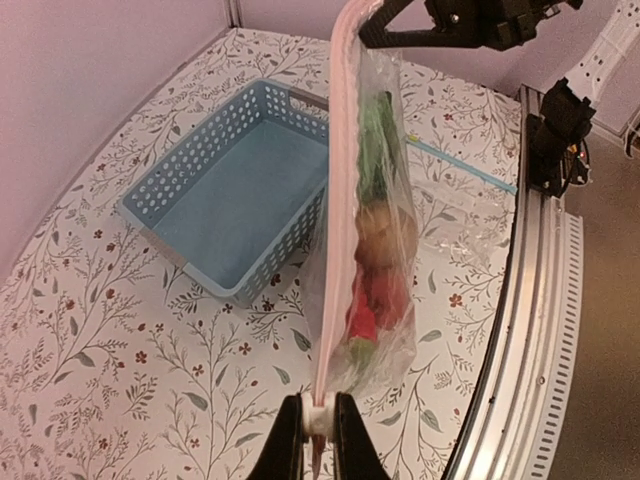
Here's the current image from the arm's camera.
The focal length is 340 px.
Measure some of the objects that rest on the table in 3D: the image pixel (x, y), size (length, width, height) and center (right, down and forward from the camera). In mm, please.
blue plastic basket: [229, 203]; [314, 216, 84]; [-87, -86, 441] mm

